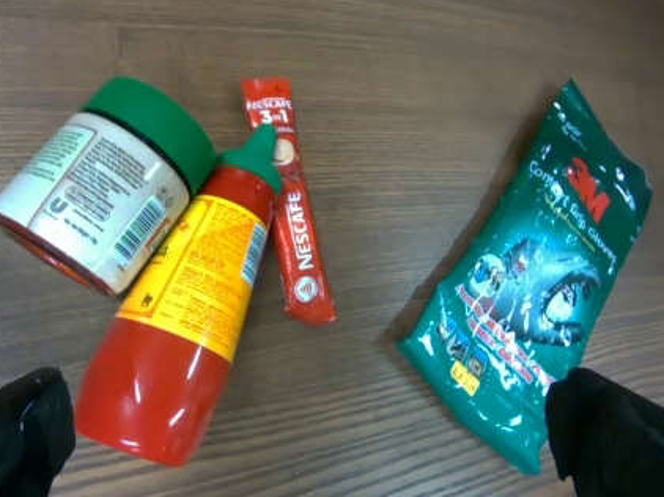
The vertical component of the green lid at 125,101's offset from the gripper axis, in the wrist image, is 0.7 inches up.
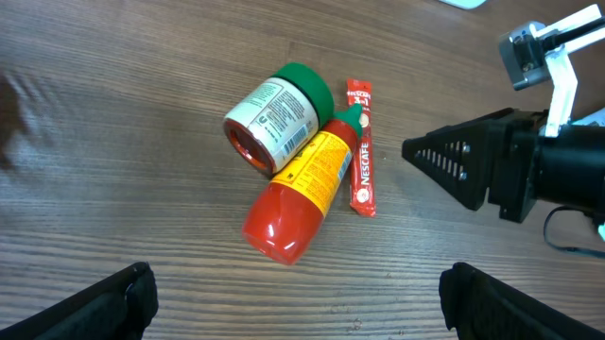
The vertical component of the green lid at 295,72's offset from the gripper axis, in the wrist image, is 1.3 inches up.
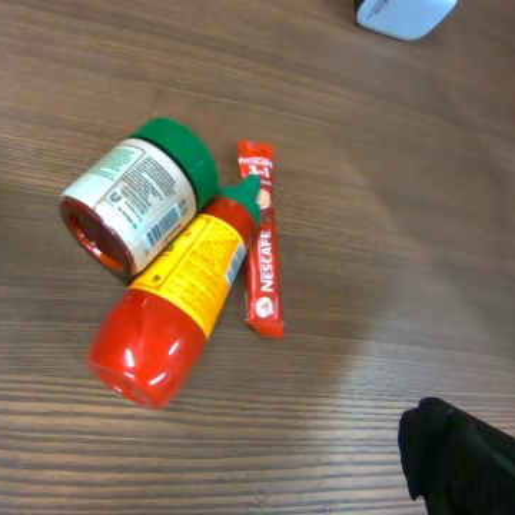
The vertical component of the green lid at 160,130's offset from the gripper axis, in the wrist image, is 0.7 inches up.
